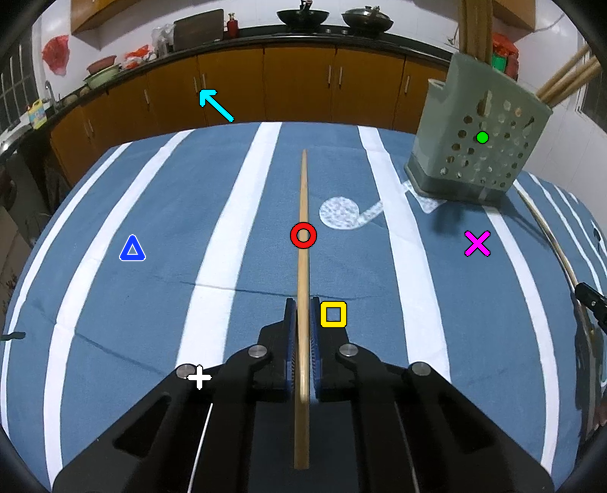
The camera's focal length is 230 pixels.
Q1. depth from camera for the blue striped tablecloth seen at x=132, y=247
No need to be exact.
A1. ~158 mm

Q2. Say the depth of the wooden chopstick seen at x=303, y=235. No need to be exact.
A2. ~155 mm

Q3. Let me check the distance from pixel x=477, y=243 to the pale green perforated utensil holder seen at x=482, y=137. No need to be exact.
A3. ~97 mm

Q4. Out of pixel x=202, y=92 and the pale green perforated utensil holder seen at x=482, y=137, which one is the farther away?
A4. pixel x=202, y=92

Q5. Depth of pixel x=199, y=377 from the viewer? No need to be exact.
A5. ~66 mm

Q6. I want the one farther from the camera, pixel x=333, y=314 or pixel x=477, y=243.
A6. pixel x=477, y=243

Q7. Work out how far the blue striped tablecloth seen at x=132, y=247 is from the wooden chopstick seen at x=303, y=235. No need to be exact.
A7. ~142 mm

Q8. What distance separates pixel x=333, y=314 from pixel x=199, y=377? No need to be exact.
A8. ~86 mm

